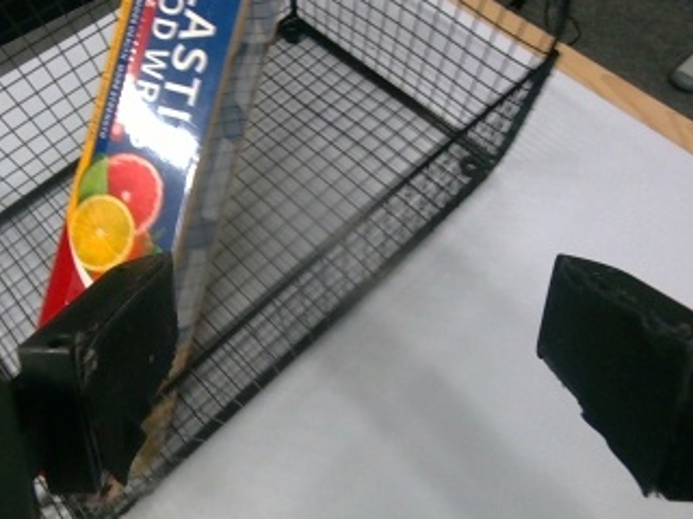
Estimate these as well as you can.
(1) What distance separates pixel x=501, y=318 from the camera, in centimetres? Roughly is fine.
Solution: 28 cm
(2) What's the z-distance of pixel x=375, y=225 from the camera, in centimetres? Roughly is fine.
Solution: 30 cm
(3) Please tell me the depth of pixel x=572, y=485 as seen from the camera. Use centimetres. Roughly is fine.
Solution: 25 cm
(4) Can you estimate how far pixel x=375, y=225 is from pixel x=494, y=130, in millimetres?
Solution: 108 mm
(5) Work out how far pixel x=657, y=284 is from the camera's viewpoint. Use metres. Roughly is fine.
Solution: 0.29 m
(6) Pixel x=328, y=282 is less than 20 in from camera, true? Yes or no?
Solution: yes
